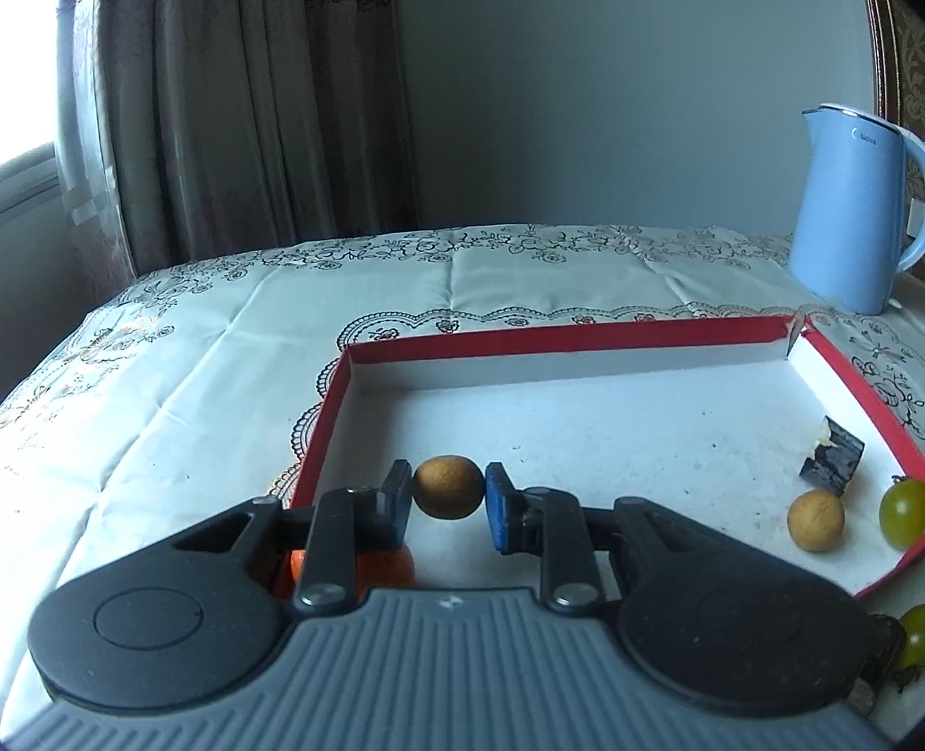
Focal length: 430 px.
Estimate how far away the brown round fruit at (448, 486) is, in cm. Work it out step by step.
Physical size ~ 2.1 cm
Endpoints: (448, 456), (448, 519)
Size in the image = 519 - 456 = 63 px
Distance = focal length * physical size / size in the image = 430 * 2.1 / 63 = 14.3 cm
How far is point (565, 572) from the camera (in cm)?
6.7
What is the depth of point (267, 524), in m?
0.085
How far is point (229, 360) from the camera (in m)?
0.305
